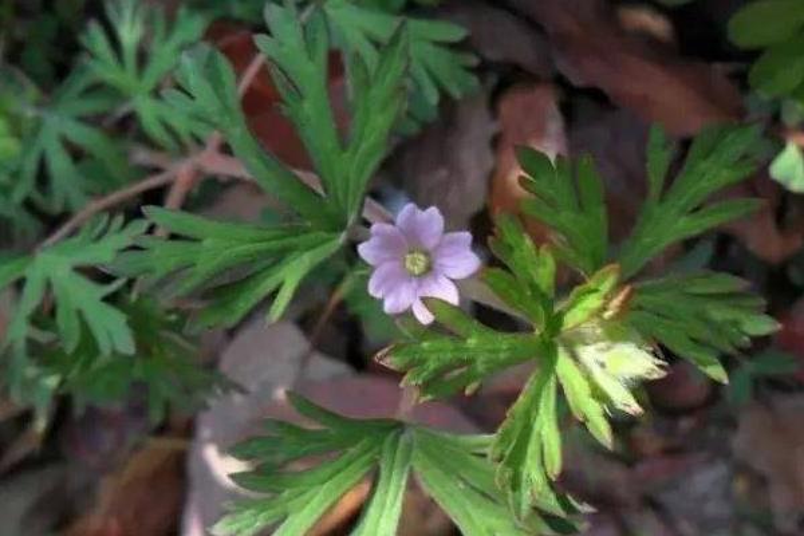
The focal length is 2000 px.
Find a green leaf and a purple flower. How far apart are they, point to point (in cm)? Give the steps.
Green leaf: pixel (229, 263), depth ≈ 27.9 cm
Purple flower: pixel (417, 261), depth ≈ 27.3 cm
Gap in the image plane ≈ 2.6 cm
Depth gap = 27.9 − 27.3 = 0.6 cm
Straight-line distance = √(gap in the image plane² + depth gap²) = √(2.6² + 0.6²) = 2.7 cm
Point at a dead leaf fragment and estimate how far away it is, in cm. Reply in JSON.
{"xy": [524, 130], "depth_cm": 33.5}
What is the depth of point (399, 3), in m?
0.33
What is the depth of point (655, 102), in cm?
33.1
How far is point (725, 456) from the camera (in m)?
0.34
